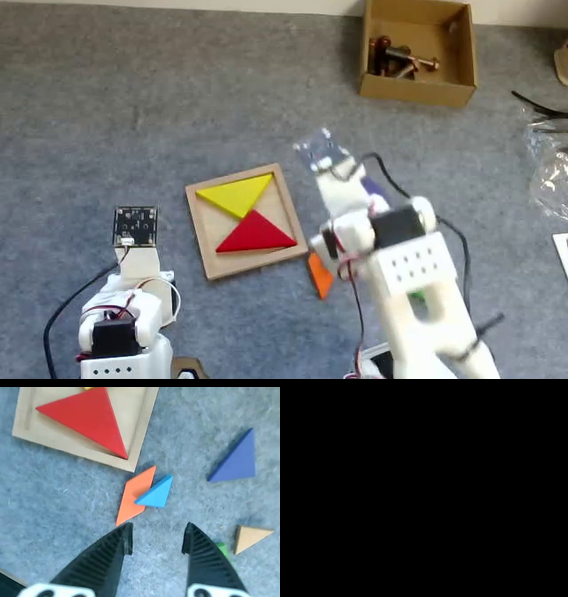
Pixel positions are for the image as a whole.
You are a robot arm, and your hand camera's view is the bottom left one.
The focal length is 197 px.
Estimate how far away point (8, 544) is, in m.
0.213
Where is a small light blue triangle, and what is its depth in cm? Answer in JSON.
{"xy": [154, 493], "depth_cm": 19.3}
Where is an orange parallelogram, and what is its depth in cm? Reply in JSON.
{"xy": [136, 495], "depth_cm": 20.0}
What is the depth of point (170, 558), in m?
0.224
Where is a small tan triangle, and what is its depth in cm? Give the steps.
Location: (250, 537)
Endpoints: (243, 525), (254, 543)
Size in the image = √((254 − 243)² + (543 − 525)²) = 21 px
Real size ≈ 2.4 cm
Depth = focal length × real size ÷ size in the image = 197 × 2.4 ÷ 21 = 22.5 cm
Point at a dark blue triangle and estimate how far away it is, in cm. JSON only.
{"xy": [236, 459], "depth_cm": 19.6}
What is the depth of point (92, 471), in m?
0.202
